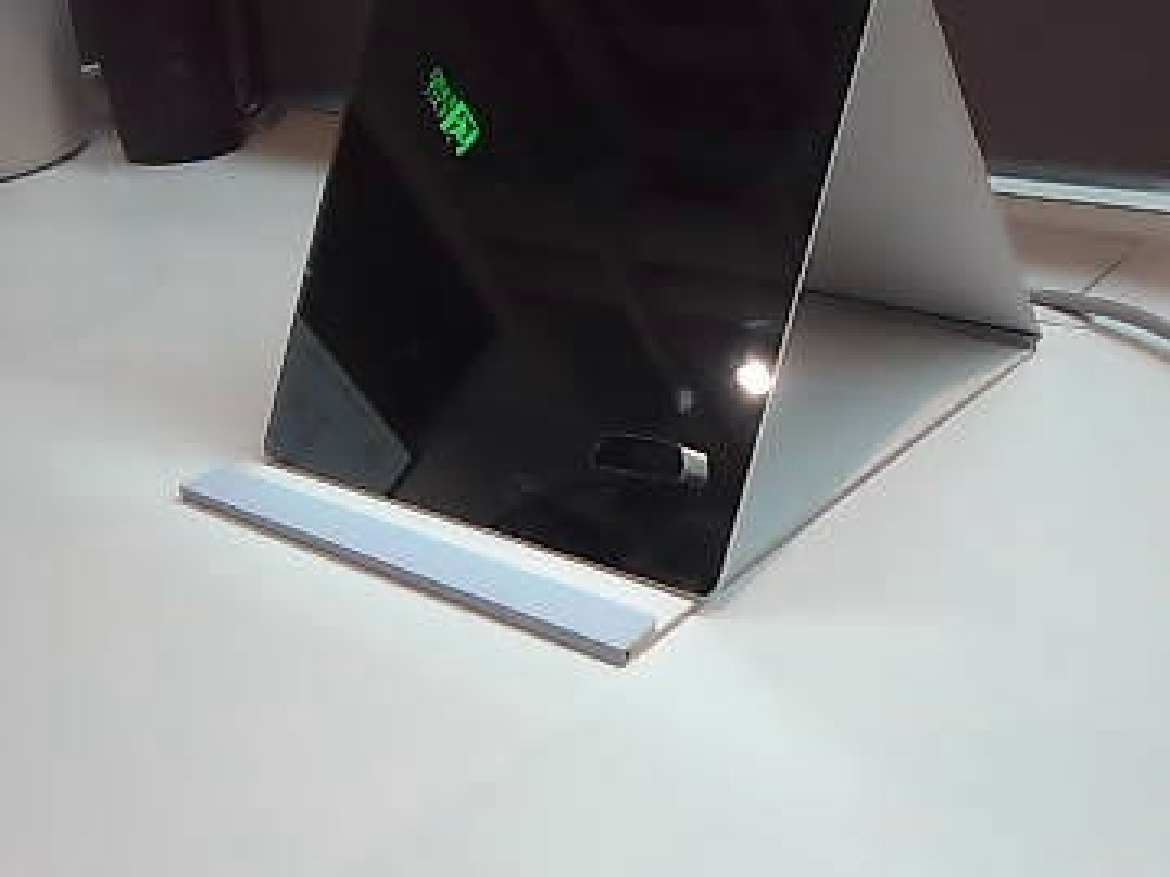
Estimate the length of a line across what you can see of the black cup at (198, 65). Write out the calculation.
Real span ≈ 9.2 cm
Edge pixels: (106, 75), (262, 59)
Span in the image = √((262 - 106)² + (75 - 59)²) = 157 px
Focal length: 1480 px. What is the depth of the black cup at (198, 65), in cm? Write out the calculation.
Distance = focal length × real span / span in the image = 1480 × 9.2 / 157 = 86.7 cm
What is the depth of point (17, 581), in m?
0.467
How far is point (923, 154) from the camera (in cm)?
49.7
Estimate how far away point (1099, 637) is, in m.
0.406
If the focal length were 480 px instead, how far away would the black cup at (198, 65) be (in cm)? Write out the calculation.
Distance = focal length × real span / span in the image = 480 × 9.2 / 157 = 28.1 cm
